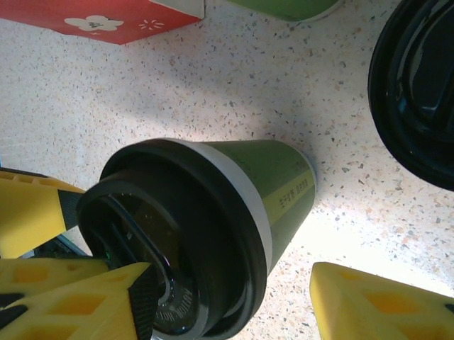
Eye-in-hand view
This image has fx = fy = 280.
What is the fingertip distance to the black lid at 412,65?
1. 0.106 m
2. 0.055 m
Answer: 1. 0.106 m
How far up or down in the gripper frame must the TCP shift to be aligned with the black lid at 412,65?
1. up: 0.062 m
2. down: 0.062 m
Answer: 1. up: 0.062 m
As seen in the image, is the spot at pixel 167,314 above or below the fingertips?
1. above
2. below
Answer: 2. below
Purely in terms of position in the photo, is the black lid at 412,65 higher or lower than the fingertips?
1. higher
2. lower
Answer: 1. higher
